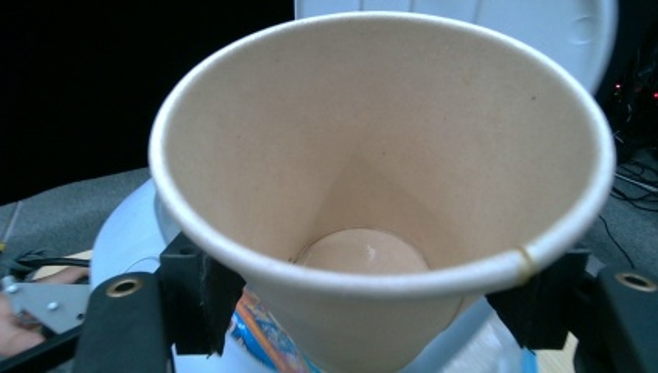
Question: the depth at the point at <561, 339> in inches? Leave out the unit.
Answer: 2.9

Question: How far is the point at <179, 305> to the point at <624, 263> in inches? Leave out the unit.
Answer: 63.7

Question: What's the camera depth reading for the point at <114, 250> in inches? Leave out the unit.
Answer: 6.3

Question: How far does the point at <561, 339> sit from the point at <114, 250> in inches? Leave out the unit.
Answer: 7.0

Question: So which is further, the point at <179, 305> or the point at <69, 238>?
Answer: point at <69, 238>

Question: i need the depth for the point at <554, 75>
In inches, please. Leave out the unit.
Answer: 2.7

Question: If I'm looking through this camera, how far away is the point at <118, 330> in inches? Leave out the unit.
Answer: 2.2

